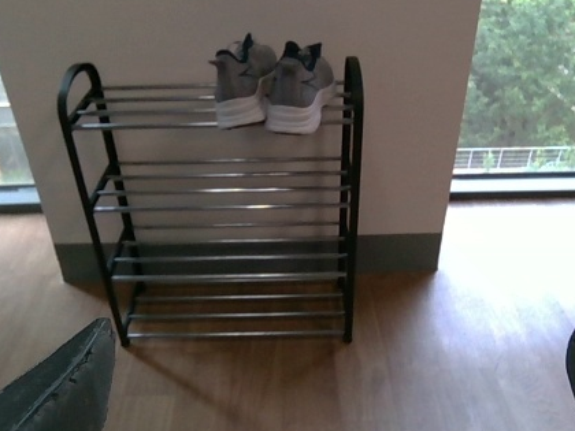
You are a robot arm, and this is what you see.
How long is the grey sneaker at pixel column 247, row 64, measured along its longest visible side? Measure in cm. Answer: 13.3
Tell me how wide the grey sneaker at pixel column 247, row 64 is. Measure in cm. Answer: 8.8
